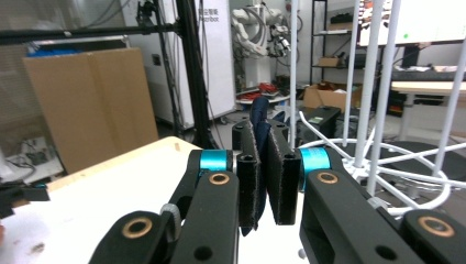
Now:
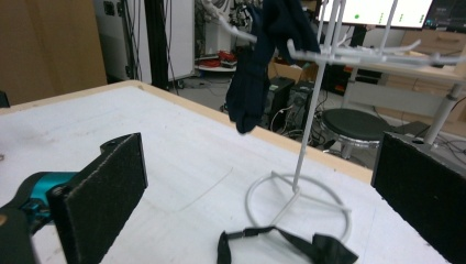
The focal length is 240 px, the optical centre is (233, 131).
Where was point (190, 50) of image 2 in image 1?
[230, 85]
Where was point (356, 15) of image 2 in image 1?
[405, 35]
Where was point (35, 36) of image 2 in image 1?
[96, 94]
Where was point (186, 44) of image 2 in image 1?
[226, 82]
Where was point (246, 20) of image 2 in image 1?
[284, 50]
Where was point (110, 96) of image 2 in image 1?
[147, 161]
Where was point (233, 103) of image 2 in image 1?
moved
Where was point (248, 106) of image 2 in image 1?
moved
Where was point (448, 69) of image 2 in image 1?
out of view
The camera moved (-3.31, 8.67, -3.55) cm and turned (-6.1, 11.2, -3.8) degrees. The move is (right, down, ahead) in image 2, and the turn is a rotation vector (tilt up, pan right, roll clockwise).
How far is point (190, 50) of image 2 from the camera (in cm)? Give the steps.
In image 1: (230, 85)
Lens distortion: small
With the camera's turn undone = (230, 85) rotated by (6.1, -11.2, 3.8) degrees = (186, 55)
Parallax in y = 55 − 50 = 5 px, too small to triangulate
Estimated depth ≈ 257.3 cm
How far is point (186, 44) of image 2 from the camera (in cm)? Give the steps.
In image 1: (226, 82)
Lens distortion: small
With the camera's turn undone = (226, 82) rotated by (6.1, -11.2, 3.8) degrees = (182, 51)
Parallax in y = 51 − 44 = 7 px, too small to triangulate
Estimated depth ≈ 249.1 cm
